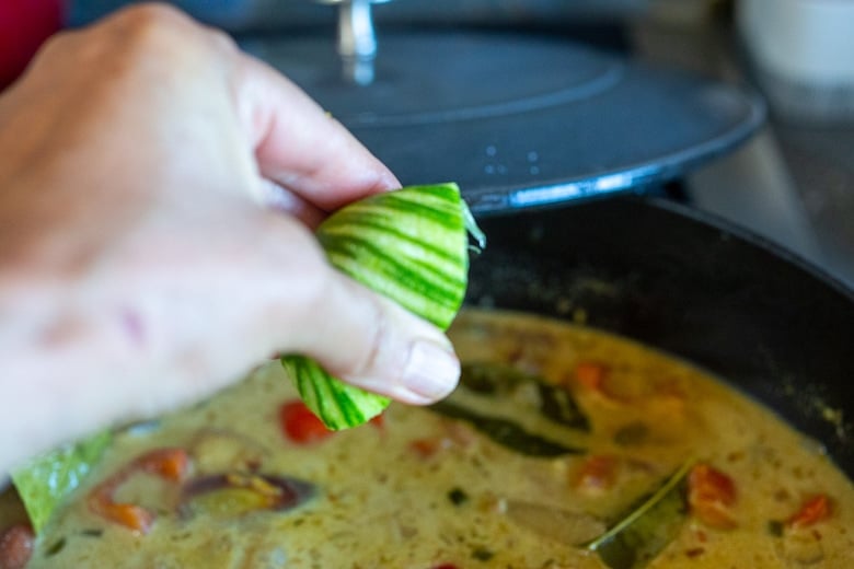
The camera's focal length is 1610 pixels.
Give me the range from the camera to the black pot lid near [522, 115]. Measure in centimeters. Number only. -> 77.9
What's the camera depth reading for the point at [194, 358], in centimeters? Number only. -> 46.2
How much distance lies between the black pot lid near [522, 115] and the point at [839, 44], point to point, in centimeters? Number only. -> 30.3
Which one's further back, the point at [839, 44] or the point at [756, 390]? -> point at [839, 44]
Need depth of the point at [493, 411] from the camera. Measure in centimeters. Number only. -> 81.5
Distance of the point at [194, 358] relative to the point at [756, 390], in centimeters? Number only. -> 42.8
